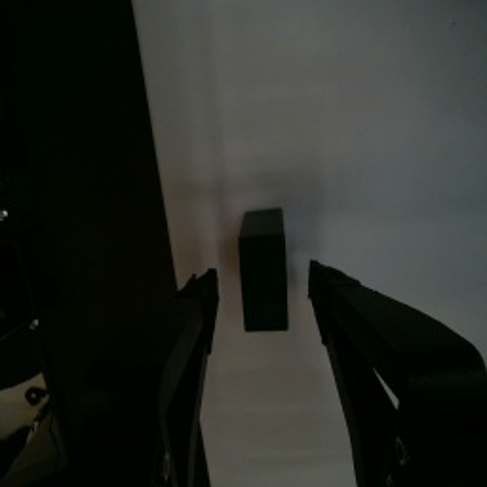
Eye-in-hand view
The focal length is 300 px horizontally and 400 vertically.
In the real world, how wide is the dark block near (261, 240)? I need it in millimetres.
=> 21 millimetres
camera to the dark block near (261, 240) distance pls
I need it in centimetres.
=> 13.2 centimetres
